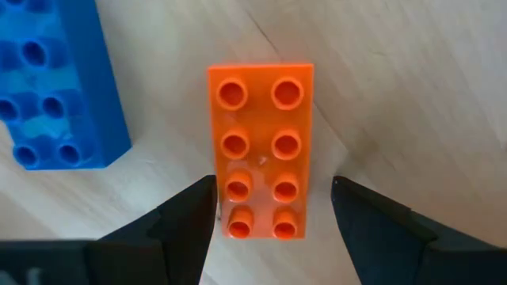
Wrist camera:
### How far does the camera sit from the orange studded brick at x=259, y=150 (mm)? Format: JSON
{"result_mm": 88}

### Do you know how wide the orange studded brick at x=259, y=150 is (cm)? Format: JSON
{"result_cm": 3.3}

